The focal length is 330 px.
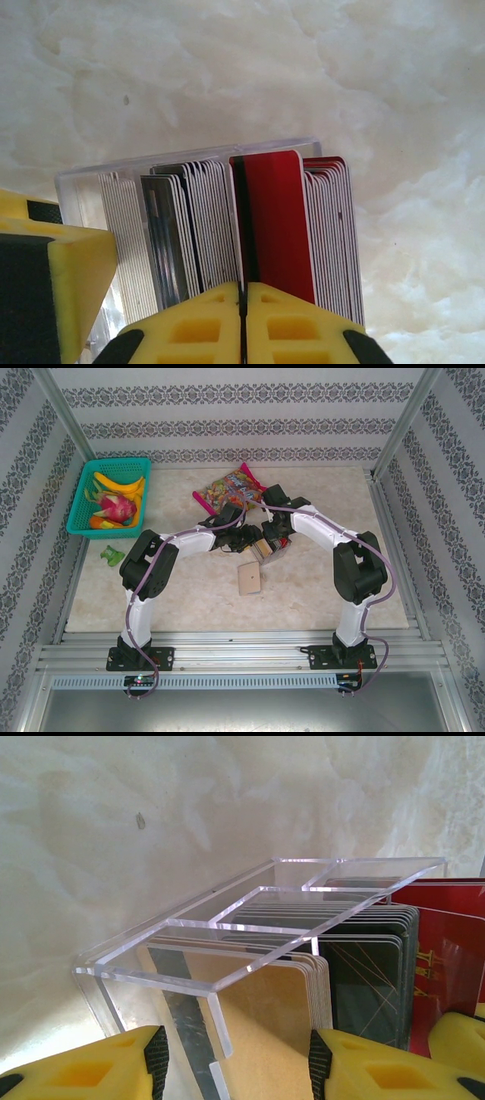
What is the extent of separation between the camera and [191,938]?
102 mm

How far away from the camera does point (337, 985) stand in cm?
10.1

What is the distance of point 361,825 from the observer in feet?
0.649

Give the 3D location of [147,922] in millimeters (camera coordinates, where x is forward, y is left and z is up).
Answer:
(111, 33, -1)

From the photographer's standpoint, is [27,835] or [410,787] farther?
[410,787]

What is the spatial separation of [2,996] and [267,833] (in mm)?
112

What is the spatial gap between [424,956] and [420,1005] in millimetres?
19

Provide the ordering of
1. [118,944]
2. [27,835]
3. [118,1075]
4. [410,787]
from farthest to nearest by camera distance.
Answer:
[410,787], [118,944], [27,835], [118,1075]

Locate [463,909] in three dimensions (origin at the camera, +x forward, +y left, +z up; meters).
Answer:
(0.104, -0.070, 0.003)

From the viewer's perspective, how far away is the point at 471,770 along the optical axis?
324mm

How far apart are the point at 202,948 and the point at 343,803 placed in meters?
0.129

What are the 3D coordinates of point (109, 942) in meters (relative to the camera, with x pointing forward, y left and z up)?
(0.103, 0.043, -0.008)

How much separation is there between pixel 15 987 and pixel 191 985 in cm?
4.9

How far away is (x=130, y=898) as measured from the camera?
105 millimetres

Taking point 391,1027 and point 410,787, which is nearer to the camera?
point 391,1027

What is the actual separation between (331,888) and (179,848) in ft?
0.184

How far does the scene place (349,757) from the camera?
0.175 m

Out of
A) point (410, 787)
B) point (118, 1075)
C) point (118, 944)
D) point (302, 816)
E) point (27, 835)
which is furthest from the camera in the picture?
point (410, 787)

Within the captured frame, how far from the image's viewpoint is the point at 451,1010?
111 millimetres

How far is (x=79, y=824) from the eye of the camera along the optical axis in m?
0.090

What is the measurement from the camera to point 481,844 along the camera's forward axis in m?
0.414

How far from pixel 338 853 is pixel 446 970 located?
96 mm

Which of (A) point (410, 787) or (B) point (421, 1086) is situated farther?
(A) point (410, 787)
